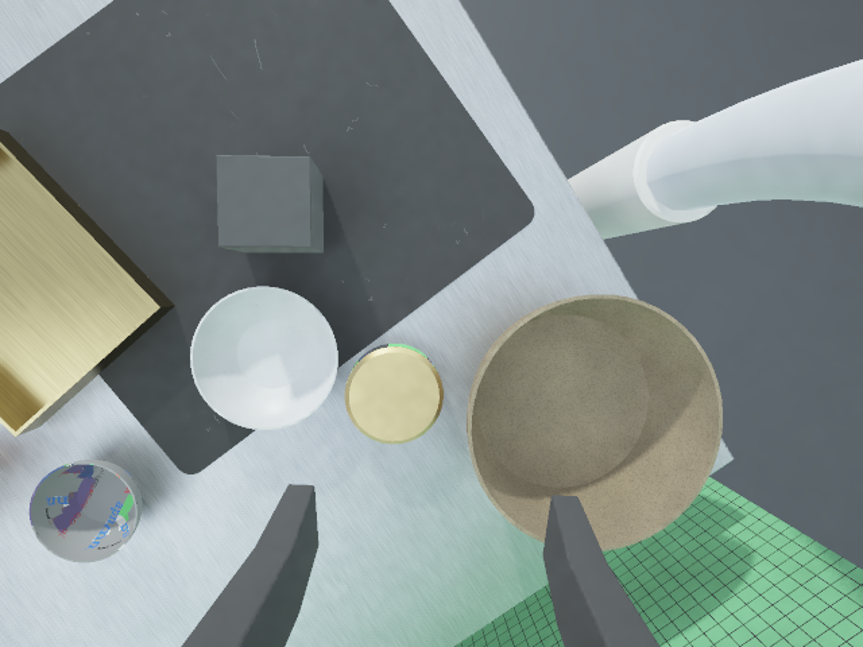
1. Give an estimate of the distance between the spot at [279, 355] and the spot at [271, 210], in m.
0.138
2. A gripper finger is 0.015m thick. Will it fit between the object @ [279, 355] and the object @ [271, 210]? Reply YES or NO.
YES
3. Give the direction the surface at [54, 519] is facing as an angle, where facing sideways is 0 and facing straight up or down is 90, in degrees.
26
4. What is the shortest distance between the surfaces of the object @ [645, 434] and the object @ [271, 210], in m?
0.156
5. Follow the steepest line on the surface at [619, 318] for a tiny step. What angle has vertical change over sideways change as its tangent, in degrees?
76
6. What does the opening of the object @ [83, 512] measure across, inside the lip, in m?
0.081
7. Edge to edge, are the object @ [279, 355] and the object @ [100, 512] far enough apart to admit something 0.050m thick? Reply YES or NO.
YES
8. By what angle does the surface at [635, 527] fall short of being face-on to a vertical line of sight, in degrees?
83
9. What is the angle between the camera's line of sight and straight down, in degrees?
6
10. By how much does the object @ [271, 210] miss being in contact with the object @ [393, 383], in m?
0.095
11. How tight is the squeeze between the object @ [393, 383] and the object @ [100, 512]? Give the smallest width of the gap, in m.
0.184
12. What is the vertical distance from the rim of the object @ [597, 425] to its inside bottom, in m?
0.082
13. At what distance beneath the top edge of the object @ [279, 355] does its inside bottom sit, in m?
0.029
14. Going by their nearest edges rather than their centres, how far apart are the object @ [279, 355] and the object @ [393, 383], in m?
0.010
